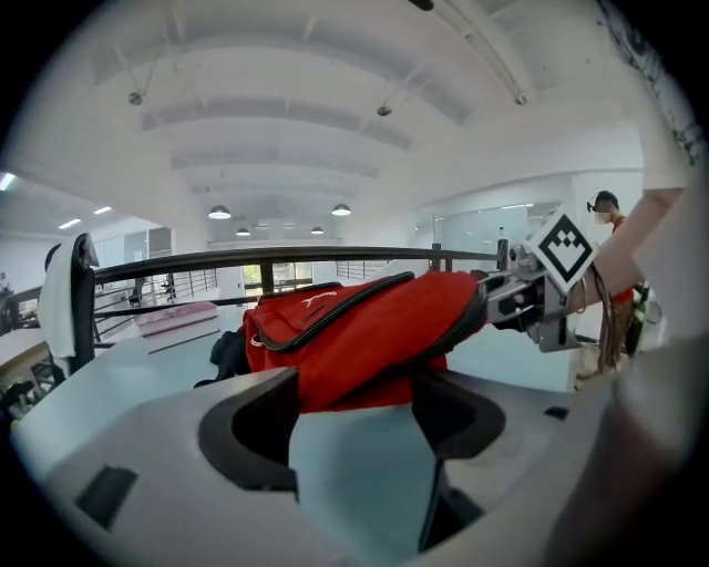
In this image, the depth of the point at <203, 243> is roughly 538.9 cm.
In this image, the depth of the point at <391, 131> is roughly 294.5 cm.
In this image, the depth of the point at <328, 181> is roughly 493.6 cm.
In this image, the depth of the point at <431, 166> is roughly 322.2 cm.
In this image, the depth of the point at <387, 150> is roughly 363.3 cm.
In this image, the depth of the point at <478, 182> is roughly 246.0 cm.
